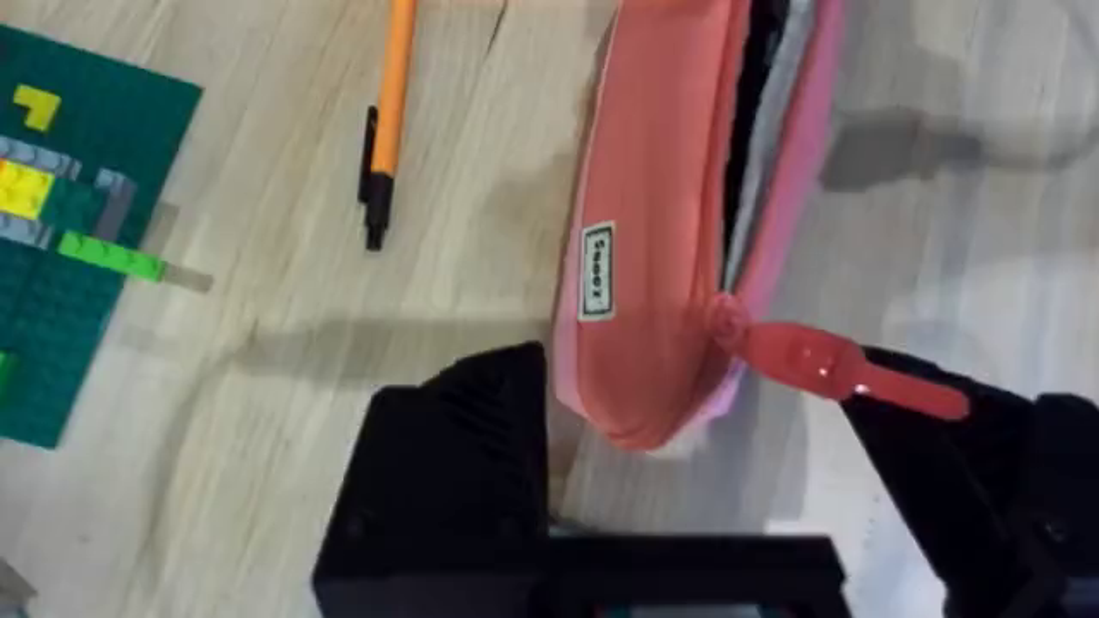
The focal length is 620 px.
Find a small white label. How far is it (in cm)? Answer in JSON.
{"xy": [596, 297], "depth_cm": 22.8}
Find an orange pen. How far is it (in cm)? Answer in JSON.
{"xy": [387, 119], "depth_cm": 27.2}
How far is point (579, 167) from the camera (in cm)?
28.8
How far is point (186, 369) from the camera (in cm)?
25.7
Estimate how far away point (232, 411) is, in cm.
25.7
